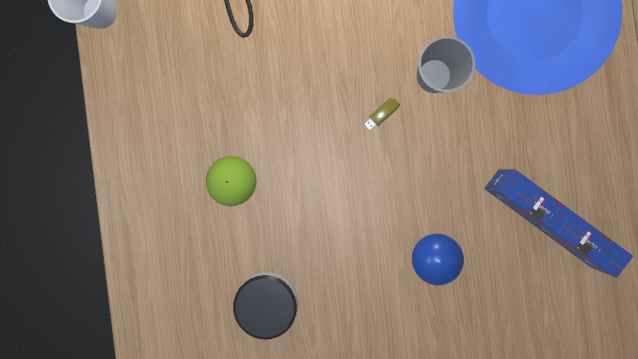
Question: How far apart are the can seen at x=265, y=305 and the ball seen at x=438, y=259 in real space, point to point?
a: 13.6 cm
b: 23.2 cm
c: 4.7 cm
d: 8.0 cm
Answer: b

Question: Estimate depth: the can seen at x=265, y=305.
a: 45.1 cm
b: 89.2 cm
Answer: b

Question: Say how far point x=481, y=39 is from point x=583, y=182.
a: 46.0 cm
b: 90.1 cm
c: 12.0 cm
d: 23.5 cm
Answer: d

